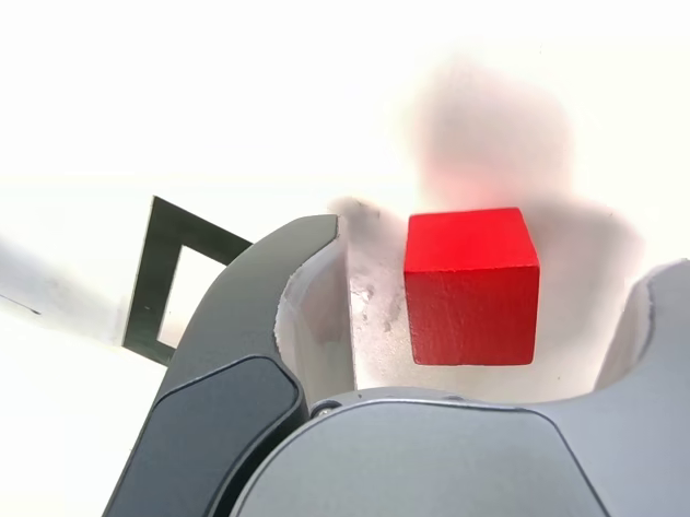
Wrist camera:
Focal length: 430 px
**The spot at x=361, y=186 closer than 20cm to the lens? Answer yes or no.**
Yes

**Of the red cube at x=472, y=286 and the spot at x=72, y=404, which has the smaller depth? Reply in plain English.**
Looking at the red cube at x=472, y=286 and the spot at x=72, y=404, what sits nearer the lens is the red cube at x=472, y=286.

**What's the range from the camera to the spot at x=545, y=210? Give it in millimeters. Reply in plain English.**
Looking through the camera, the spot at x=545, y=210 is about 156mm away.

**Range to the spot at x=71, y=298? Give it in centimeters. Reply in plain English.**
The camera sees the spot at x=71, y=298 at a depth of 22.5cm.

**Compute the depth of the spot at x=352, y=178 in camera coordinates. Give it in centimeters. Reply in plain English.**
The z-distance from the camera to the spot at x=352, y=178 is 16.2cm.

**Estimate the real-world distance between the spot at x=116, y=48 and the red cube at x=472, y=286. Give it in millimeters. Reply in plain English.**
The distance from the spot at x=116, y=48 to the red cube at x=472, y=286 is 148mm.

